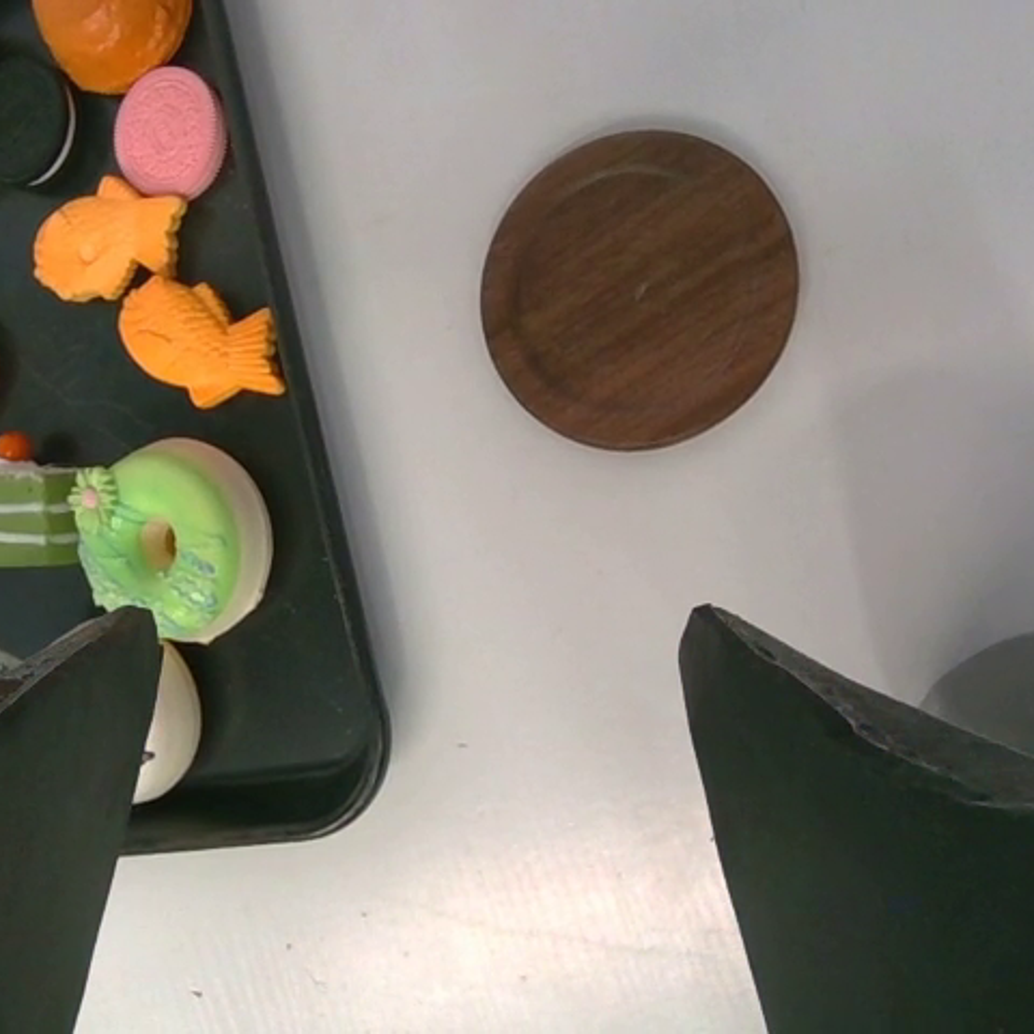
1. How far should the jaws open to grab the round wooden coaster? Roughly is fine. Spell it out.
nine centimetres
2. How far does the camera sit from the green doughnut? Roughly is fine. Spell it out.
thirty centimetres
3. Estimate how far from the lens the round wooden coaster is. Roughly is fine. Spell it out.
twenty-six centimetres
